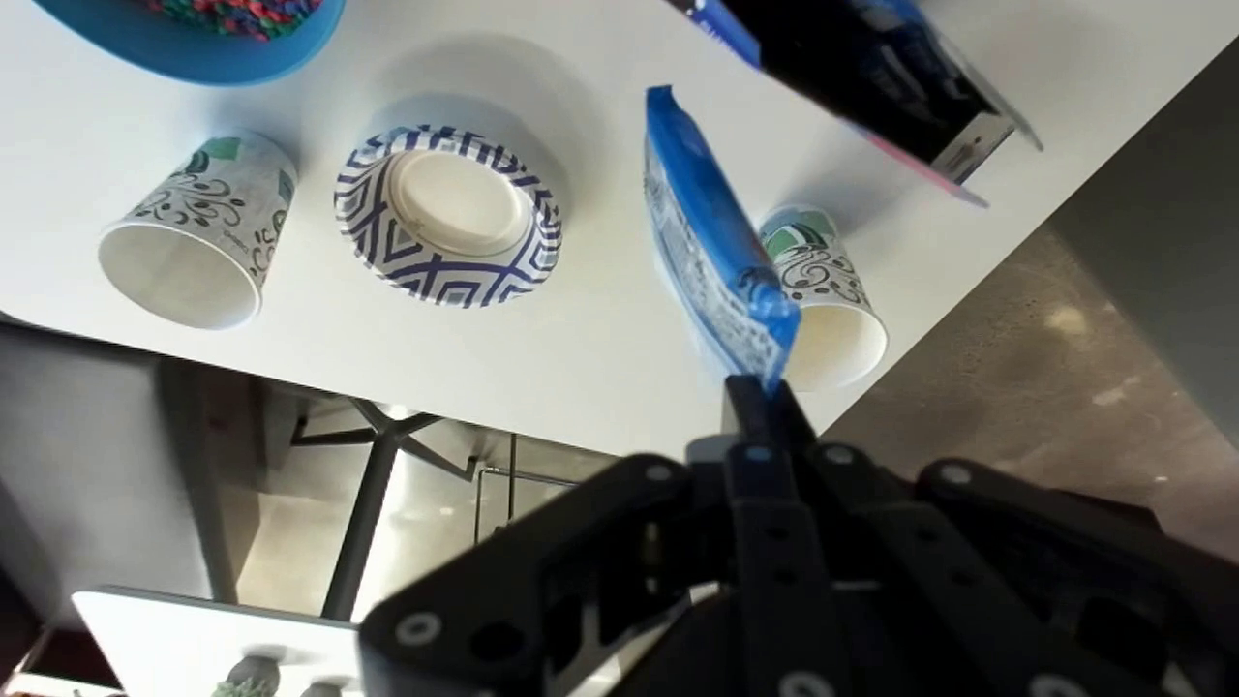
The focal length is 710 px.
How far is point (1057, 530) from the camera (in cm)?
10.5
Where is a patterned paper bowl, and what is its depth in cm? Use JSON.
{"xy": [503, 261], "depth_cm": 53.3}
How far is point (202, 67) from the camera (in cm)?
37.6
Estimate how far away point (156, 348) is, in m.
0.65
